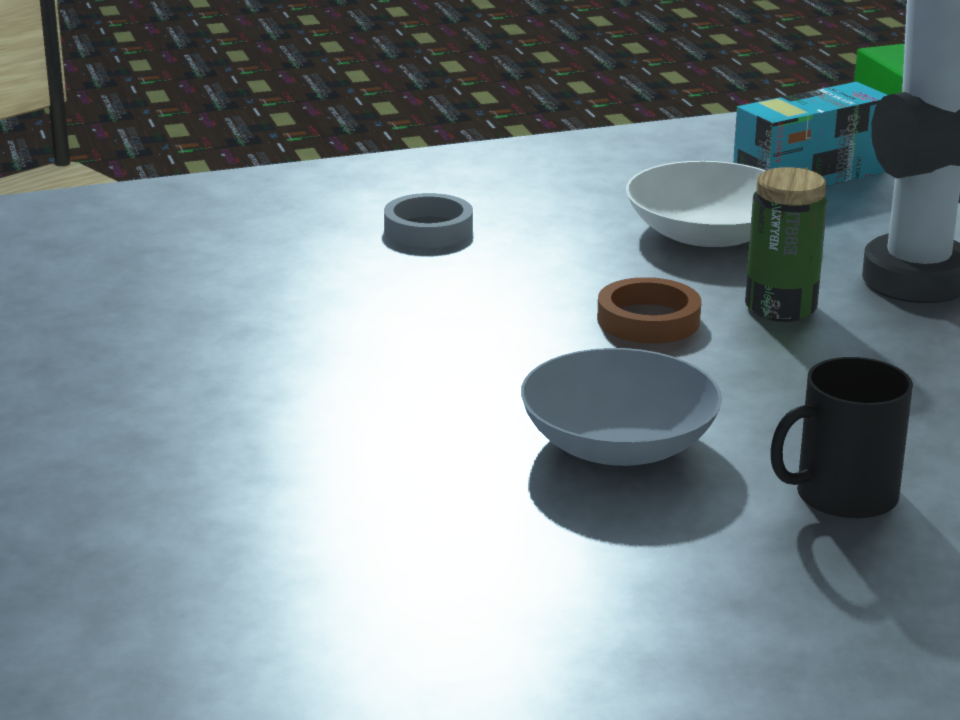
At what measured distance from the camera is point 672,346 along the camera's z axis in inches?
72.41

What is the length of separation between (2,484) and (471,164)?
2.757ft

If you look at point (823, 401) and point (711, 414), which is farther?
point (711, 414)

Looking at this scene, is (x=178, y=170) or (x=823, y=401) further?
(x=178, y=170)

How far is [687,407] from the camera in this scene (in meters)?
1.69

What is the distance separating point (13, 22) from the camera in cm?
330.0

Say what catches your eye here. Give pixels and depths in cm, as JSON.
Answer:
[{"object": "mug", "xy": [849, 437], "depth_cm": 152.9}]

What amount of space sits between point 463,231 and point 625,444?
544mm

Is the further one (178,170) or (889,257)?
(178,170)

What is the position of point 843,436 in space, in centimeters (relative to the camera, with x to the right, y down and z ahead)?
(29.0, 6.1, 153.1)

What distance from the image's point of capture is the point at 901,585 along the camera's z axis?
4.835ft

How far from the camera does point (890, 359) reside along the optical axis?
71.53 inches

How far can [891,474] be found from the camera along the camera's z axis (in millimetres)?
1553

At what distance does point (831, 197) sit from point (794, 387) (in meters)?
0.48

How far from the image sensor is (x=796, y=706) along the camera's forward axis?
4.388 feet

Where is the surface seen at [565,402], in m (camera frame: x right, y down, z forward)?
(0.076, 0.038, 1.703)

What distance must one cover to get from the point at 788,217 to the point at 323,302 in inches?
18.41

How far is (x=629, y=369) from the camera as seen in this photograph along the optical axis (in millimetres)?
1725
